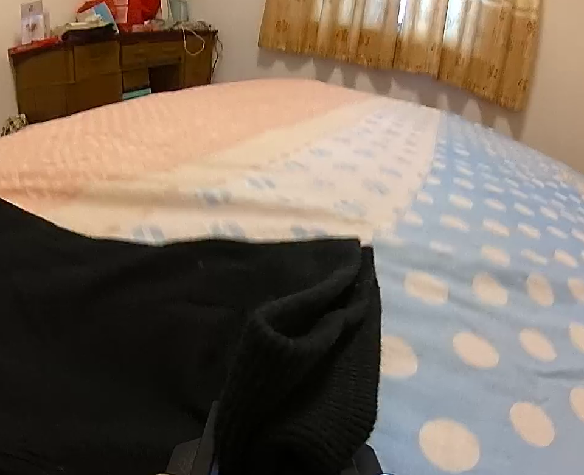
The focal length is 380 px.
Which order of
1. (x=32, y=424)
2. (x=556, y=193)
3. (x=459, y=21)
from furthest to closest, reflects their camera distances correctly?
(x=459, y=21) > (x=556, y=193) > (x=32, y=424)

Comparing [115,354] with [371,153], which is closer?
[115,354]

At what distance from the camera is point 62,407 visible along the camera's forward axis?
9.5cm

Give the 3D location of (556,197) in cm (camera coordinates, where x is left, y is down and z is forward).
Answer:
(-47.0, -9.8, 55.0)

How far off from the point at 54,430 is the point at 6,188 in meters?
0.296

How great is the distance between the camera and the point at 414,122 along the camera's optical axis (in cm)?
82.0

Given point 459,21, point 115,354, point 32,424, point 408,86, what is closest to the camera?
point 32,424

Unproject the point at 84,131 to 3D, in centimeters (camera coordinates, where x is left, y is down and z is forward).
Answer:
(27.8, -15.9, 44.8)

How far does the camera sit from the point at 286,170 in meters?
0.380

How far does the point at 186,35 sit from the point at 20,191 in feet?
6.760

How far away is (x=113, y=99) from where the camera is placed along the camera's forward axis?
1635 mm

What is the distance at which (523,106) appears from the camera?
5.433ft

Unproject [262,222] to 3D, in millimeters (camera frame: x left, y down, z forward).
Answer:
(21, -11, 273)

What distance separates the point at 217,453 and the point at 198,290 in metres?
0.071

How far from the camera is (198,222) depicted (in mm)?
265

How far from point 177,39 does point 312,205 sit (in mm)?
2064

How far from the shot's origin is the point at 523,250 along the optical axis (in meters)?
0.316

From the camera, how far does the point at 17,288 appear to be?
0.426 feet

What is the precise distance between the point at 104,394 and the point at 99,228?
172 millimetres

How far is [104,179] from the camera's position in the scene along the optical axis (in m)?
0.313

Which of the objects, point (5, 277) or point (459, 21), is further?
point (459, 21)

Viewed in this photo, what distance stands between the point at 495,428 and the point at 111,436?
0.165 metres

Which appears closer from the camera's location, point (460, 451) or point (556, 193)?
point (460, 451)
